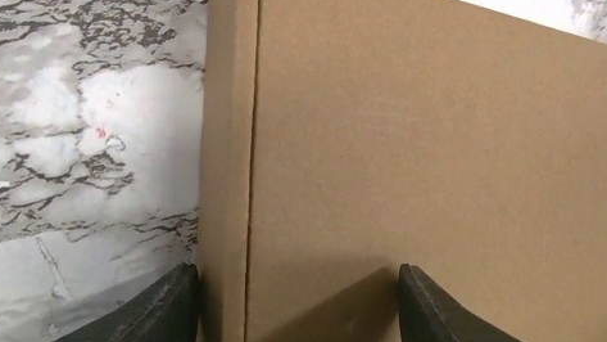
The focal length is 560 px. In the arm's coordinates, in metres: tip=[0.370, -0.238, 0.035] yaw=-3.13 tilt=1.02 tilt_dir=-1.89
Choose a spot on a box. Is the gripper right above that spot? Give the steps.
Box: pixel (438, 136)
Going straight down, the gripper lands at: (297, 277)
Error right in the image ≈ 0.037 m
Error up in the image ≈ 0.039 m
Image right, in the arm's axes = (cos(yaw), sin(yaw)) = (cos(-3.13), sin(-3.13)) = (-1.000, -0.012)
Image up, in the arm's axes = (-sin(yaw), cos(yaw)) = (0.012, -1.000)
Move = error right × image right + error up × image up = 0.037 × (-1.000, -0.012) + 0.039 × (0.012, -1.000) = (-0.037, -0.039) m
New position = tip + move = (0.370, -0.238) + (-0.037, -0.039) = (0.333, -0.277) m
Distance to move = √((-0.037)² + (-0.039)²) = 0.054 m
Lined up (within 0.02 m)? 0.054 ≥ 0.02, so no
